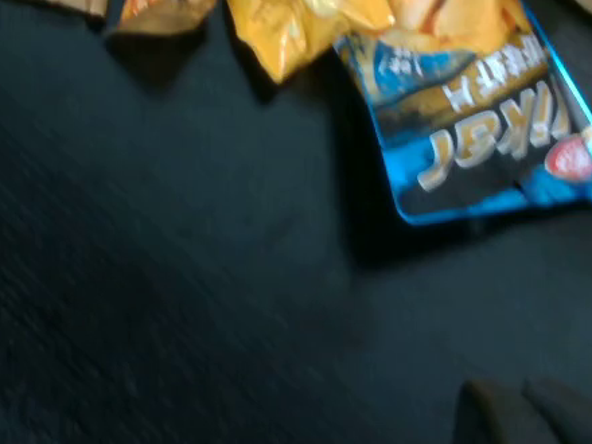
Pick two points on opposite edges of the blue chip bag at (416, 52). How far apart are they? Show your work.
True span ≈ 10.1 cm
Endpoints: (355, 80), (522, 6)
Span in the image = √((522 − 355)² + (80 − 6)²) = 183 px
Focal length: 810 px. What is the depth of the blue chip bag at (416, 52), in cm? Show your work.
Distance = focal length × true span / span in the image = 810 × 10.1 / 183 = 44.7 cm
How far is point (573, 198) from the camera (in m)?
0.45
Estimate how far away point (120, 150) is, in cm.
44.0
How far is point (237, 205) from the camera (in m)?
0.43
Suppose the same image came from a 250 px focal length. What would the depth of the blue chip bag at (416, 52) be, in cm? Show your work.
Distance = focal length × true span / span in the image = 250 × 10.1 / 183 = 13.8 cm
